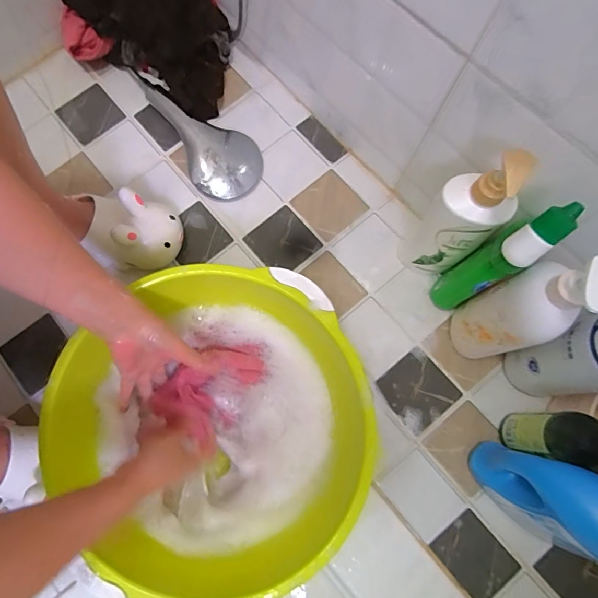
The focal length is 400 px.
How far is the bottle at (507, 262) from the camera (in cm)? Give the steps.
Edge pixels: (433, 304), (581, 205)
Physical span ≈ 21.7 cm
Apparent span = √((581 − 433)² + (304 − 205)²) = 178 px
Depth = focal length × physical span ÷ apparent span = 400 × 21.7 ÷ 178 = 48.8 cm
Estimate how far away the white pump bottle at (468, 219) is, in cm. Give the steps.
Edge pixels: (402, 260), (534, 156)
Physical span ≈ 21.0 cm
Apparent span = √((534 − 402)² + (260 − 156)²) = 168 px
Depth = focal length × physical span ÷ apparent span = 400 × 21.0 ÷ 168 = 50.0 cm
